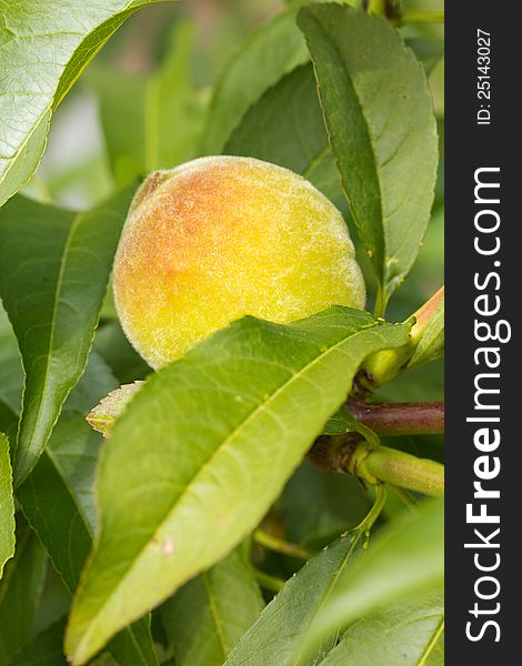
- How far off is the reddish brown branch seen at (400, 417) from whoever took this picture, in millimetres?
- About 359 millimetres from the camera.
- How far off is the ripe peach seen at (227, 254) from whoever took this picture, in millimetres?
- About 344 millimetres from the camera.
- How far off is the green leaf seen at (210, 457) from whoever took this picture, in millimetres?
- About 284 millimetres from the camera.
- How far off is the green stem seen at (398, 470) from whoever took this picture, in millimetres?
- About 354 millimetres from the camera.
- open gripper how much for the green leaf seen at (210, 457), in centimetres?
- My estimate is 3.4 centimetres.
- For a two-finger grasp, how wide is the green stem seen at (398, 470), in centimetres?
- That'd be about 0.9 centimetres.
